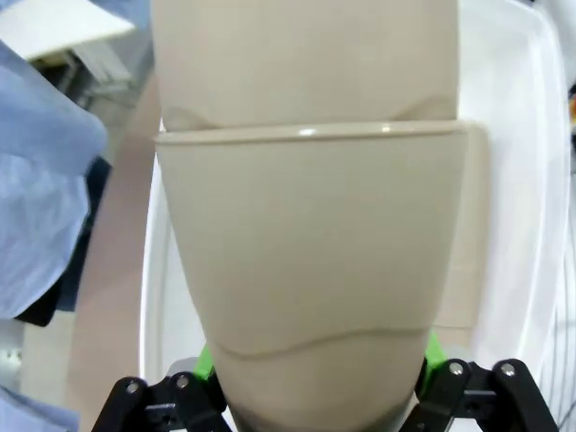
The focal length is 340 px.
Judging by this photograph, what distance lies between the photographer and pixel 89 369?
0.417m

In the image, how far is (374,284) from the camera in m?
0.072

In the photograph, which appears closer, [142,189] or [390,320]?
[390,320]

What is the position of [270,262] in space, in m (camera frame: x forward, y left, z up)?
(0.069, 0.004, -0.009)

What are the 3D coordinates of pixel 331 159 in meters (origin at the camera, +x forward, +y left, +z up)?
(0.060, -0.008, 0.010)

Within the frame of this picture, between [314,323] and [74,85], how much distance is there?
2716 mm

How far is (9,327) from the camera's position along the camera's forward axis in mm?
1363

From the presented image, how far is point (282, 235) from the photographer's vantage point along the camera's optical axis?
0.067 metres

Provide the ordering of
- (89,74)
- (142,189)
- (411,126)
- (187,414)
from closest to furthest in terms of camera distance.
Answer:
(411,126), (187,414), (142,189), (89,74)

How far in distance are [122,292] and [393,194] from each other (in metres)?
0.487

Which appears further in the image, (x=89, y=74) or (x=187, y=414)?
(x=89, y=74)

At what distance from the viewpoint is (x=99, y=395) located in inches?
15.80

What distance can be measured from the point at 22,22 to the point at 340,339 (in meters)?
1.271

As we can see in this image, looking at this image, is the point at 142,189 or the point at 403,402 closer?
the point at 403,402

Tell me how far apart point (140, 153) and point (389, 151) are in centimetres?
56.5

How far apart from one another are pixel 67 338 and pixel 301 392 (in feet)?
5.543

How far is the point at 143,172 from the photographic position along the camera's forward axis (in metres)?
0.531

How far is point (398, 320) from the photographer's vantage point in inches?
3.10

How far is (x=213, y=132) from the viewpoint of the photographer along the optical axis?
0.063 meters

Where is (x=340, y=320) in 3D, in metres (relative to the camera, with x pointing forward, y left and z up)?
(0.075, -0.012, -0.023)

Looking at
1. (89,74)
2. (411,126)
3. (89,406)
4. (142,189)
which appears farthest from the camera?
(89,74)

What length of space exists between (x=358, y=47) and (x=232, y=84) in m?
0.024

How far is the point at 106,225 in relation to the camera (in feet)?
1.647
